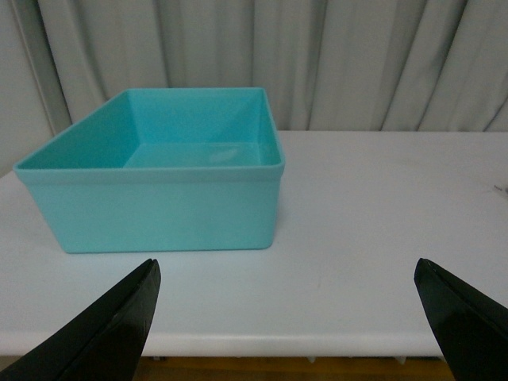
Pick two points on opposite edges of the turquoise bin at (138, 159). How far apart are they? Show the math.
Physical size ≈ 23.8 cm
Opposite edges: (16, 172), (283, 167)
Apparent size = sqrt((283 - 16)^2 + (172 - 167)^2) = 267 px
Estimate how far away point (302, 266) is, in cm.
33.4
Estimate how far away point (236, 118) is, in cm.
58.3
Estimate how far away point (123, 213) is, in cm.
31.3
